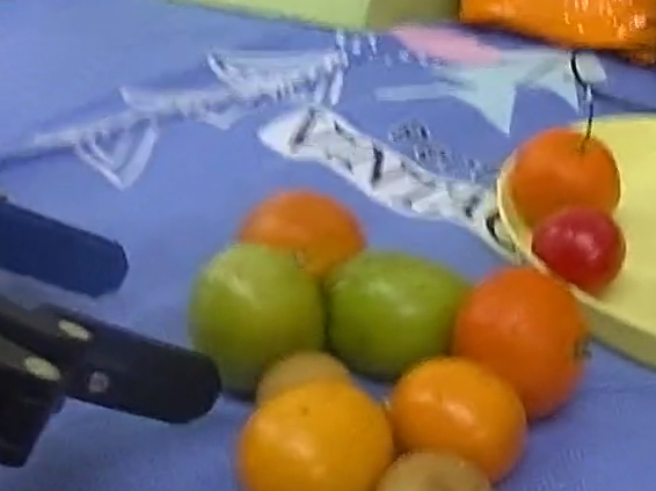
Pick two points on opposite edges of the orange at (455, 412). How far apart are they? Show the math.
True size ~ 3.2 cm
Edges: (394, 390), (524, 437)
Size in pixels = sqrt((524 - 394)**2 + (437 - 390)**2) = 138 px
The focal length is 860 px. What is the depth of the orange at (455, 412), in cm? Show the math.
Depth = focal length * true size / size in pixels = 860 * 3.2 / 138 = 19.9 cm
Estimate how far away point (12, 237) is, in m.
0.215
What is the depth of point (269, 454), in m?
0.182
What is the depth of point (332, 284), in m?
0.245
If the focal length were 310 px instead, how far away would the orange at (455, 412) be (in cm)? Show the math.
Depth = focal length * true size / size in pixels = 310 * 3.2 / 138 = 7.2 cm
